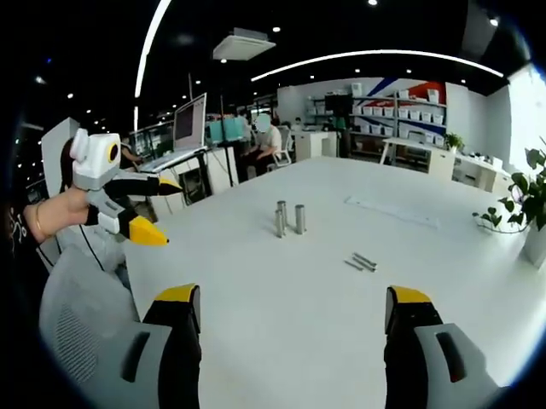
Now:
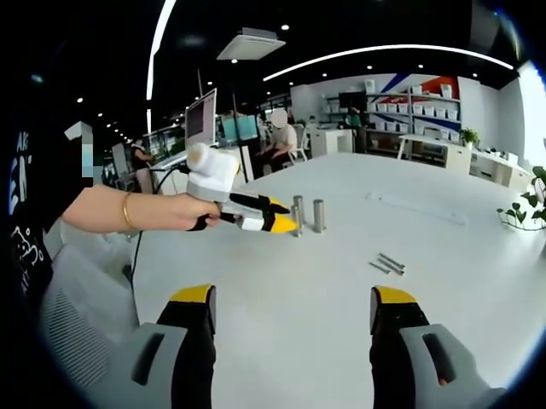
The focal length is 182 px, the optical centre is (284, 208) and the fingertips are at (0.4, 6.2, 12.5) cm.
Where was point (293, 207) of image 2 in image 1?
[277, 211]
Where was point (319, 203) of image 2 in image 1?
[301, 208]
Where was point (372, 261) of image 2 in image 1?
[347, 259]
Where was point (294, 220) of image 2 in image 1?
[278, 223]
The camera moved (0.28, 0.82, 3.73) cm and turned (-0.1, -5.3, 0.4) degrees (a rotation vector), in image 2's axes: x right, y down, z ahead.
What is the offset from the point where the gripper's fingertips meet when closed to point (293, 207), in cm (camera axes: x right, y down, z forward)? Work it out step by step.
Same point in image 1: (277, 211)
Lens distortion: small
With the camera's turn undone = (277, 211) rotated by (0.1, 5.3, -0.4) degrees = (294, 211)
Disparity in y = 211 - 207 = 4 px, too small to triangulate
Depth ~ 36.8 cm
Right of the camera = (x - centre x) * depth / focal length = (293 - 284) * 36.8 / 182 = 1.8 cm
Down from the camera = (y - centre y) * depth / focal length = (207 - 208) * 36.8 / 182 = -0.2 cm
Offset = (right, down, depth) - fingertips = (1.8, -0.2, 36.8) - (0.4, 6.2, 12.5) = (1.4, -6.4, 24.3) cm
Between the fingers? no
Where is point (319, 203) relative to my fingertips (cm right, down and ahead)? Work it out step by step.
Same point in image 1: (301, 208)
Lens distortion: small
With the camera's turn undone = (301, 208) rotated by (0.1, 5.3, -0.4) degrees = (318, 208)
Disparity in y = 208 - 203 = 5 px, too small to triangulate
Depth ~ 32.6 cm
Right of the camera = (x - centre x) * depth / focal length = (319 - 284) * 32.6 / 182 = 6.3 cm
Down from the camera = (y - centre y) * depth / focal length = (203 - 208) * 32.6 / 182 = -0.9 cm
Offset = (right, down, depth) - fingertips = (6.3, -0.9, 32.6) - (0.4, 6.2, 12.5) = (5.9, -7.1, 20.1) cm
Between the fingers? no
